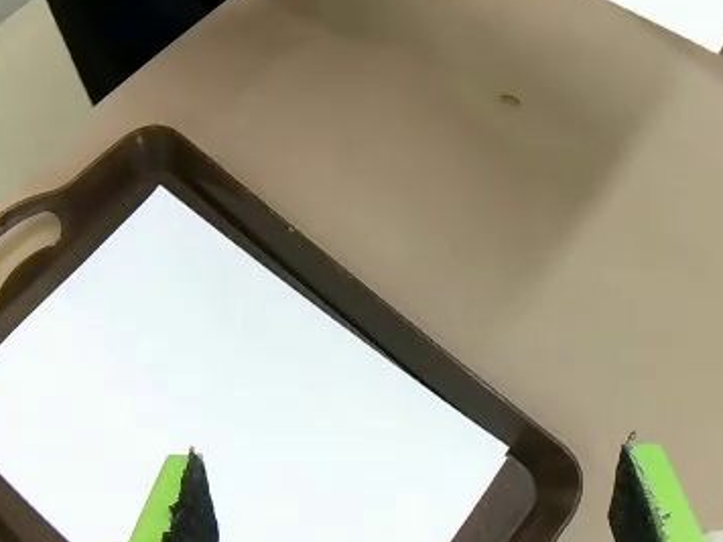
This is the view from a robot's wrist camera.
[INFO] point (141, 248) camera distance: 487 millimetres
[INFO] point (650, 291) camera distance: 511 millimetres
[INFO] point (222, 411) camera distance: 449 millimetres
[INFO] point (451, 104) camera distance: 562 millimetres
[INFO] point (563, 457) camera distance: 438 millimetres
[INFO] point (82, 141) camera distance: 522 millimetres
